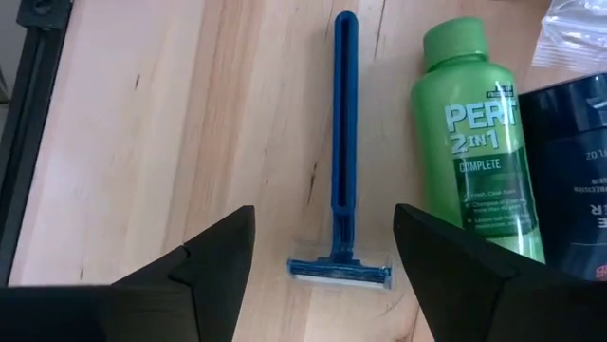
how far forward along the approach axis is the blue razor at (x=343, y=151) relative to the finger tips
About 2.5 centimeters.
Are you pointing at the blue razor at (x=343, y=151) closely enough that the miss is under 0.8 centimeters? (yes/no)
no
